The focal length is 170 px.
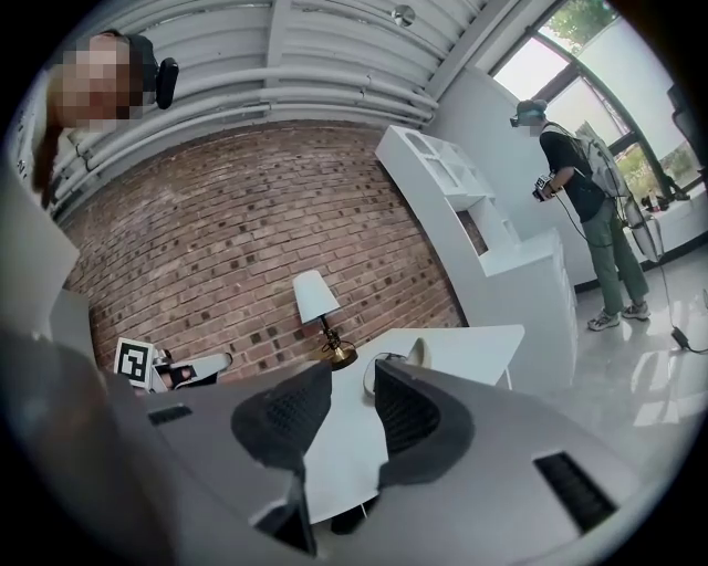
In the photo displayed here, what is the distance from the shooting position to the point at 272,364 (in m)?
0.627

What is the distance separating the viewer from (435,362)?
1.123 feet

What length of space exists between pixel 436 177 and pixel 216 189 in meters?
1.266

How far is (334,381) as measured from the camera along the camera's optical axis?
47.6cm

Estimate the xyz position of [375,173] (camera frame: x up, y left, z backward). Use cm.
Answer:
(80.7, -16.3, -111.4)

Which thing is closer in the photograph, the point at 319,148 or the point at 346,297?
the point at 346,297

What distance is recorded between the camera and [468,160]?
4.055 ft

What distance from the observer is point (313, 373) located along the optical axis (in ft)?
0.302

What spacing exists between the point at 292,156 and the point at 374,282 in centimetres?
99.1

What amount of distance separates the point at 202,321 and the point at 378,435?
2.581ft

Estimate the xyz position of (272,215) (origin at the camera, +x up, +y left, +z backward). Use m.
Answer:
(0.346, 0.423, -0.791)

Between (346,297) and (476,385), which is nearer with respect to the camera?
(476,385)

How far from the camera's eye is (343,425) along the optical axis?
26.0 cm

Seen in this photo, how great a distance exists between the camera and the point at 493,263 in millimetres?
871

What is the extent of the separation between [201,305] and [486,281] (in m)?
1.393

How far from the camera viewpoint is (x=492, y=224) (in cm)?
113.7

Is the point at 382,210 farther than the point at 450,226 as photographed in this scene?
Yes

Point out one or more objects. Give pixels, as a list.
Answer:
- case [398,357]
